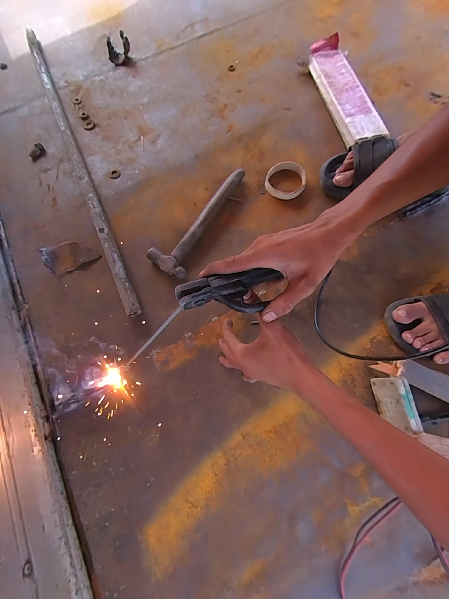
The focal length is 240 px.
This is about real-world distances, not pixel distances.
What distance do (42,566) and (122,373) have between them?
23.7cm

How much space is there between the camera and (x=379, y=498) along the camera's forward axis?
0.363m

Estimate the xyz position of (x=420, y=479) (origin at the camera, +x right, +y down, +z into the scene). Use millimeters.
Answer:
(155, 142, 197)

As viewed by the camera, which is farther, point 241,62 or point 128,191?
point 241,62

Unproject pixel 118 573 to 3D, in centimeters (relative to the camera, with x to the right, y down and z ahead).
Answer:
(-14.7, 37.7, 34.2)

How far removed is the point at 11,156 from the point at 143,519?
2.696 ft

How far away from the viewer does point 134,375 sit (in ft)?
1.354

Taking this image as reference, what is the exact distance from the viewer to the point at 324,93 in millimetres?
556

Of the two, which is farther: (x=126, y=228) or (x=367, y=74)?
(x=367, y=74)

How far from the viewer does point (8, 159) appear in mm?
557

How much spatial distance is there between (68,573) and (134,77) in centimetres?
101.9

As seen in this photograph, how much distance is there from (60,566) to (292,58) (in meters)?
1.150

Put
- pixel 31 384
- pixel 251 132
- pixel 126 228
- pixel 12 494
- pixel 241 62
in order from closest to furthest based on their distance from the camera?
pixel 12 494
pixel 31 384
pixel 126 228
pixel 251 132
pixel 241 62

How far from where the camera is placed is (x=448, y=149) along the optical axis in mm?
252

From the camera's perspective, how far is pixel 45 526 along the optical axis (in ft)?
1.093

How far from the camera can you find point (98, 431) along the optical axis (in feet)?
1.279

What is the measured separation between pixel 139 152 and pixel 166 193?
0.472 feet

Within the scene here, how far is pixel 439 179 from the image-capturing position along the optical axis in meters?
0.266

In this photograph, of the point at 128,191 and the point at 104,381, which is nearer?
the point at 104,381

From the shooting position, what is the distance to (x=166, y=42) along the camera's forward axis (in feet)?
2.124

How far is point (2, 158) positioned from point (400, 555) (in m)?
1.082

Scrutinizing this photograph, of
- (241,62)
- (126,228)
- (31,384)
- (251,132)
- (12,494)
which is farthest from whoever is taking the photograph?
(241,62)

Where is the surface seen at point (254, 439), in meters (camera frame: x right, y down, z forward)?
(0.046, 0.218, 0.384)
